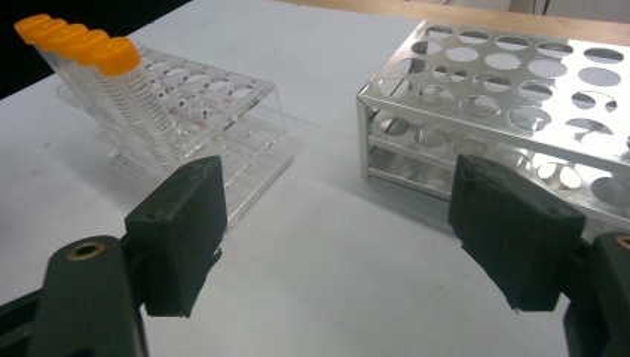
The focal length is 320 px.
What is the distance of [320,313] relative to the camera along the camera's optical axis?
18.1cm

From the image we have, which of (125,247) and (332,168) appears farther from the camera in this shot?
(332,168)

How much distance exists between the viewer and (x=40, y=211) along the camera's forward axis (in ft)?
0.865

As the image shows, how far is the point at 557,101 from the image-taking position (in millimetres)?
160

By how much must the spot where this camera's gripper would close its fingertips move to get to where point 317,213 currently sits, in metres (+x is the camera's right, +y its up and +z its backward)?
(-0.007, -0.018, -0.114)

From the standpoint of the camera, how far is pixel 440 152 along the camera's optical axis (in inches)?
7.21

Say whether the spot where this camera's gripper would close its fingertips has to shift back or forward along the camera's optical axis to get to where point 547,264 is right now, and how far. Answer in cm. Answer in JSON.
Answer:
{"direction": "back", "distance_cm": 4.7}

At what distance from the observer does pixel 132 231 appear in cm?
6.6

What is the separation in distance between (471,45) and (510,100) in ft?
0.195

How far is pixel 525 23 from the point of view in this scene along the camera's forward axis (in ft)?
1.312

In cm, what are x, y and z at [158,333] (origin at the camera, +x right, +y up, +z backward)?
(-9.0, -9.0, -18.5)

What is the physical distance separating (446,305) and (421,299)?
1.3 cm

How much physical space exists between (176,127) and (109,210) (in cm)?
11.4

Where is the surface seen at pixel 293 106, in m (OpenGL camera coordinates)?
(-0.020, 0.070, -0.313)

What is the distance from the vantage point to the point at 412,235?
0.205 meters

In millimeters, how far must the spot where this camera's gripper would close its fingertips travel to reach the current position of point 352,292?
96

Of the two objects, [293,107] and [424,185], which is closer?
[424,185]

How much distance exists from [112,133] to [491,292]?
0.279 metres

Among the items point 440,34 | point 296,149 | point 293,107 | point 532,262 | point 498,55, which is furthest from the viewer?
point 293,107

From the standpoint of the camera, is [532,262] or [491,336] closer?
[532,262]

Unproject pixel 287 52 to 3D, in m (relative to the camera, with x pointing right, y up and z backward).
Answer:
(-0.032, 0.150, -0.386)

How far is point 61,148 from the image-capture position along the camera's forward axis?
318mm

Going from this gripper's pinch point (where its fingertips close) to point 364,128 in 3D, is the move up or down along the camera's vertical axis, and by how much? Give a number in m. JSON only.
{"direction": "up", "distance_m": 0.038}

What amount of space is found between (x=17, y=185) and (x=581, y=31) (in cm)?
60.7

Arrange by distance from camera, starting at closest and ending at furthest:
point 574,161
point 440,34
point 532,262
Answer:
1. point 532,262
2. point 574,161
3. point 440,34

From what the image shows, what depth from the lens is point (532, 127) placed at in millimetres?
151

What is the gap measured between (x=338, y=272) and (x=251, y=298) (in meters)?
0.053
